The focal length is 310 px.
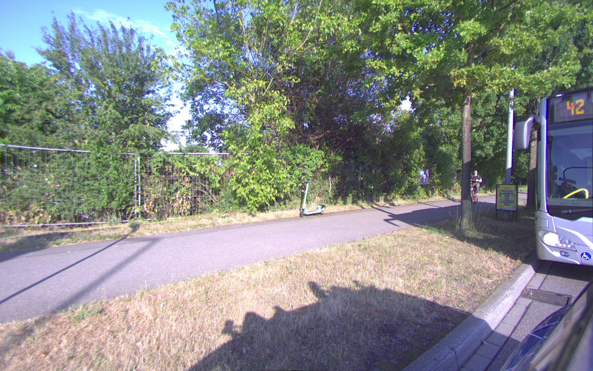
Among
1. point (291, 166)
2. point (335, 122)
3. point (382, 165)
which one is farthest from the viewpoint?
point (382, 165)

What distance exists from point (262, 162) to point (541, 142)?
6.39m

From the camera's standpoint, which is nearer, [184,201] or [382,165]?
[184,201]

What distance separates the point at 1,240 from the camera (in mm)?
5270

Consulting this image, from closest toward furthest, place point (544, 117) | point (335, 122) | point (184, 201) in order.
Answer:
1. point (544, 117)
2. point (184, 201)
3. point (335, 122)

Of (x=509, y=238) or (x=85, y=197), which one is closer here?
(x=509, y=238)

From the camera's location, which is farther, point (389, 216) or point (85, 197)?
point (389, 216)

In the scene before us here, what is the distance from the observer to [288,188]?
10.2 m

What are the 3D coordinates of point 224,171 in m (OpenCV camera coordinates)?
(-2.01, -0.30, 9.05)

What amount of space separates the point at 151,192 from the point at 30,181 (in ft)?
9.00

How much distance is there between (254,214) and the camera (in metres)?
9.06

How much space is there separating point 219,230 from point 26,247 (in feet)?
11.2

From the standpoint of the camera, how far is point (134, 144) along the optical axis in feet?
27.4

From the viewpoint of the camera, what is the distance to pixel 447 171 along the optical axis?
20252 mm

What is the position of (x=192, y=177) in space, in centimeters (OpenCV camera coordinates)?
(-306, -14, 936)

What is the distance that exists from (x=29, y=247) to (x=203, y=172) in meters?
4.53

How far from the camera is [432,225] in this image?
8688 millimetres

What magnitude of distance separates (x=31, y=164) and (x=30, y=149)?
1193 millimetres

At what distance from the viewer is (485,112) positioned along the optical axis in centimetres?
1288

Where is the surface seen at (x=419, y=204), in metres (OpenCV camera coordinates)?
(6.03, 1.04, 14.52)

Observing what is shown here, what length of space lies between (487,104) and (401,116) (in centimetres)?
351

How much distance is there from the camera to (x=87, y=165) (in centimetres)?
783

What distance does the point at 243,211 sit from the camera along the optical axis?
896cm
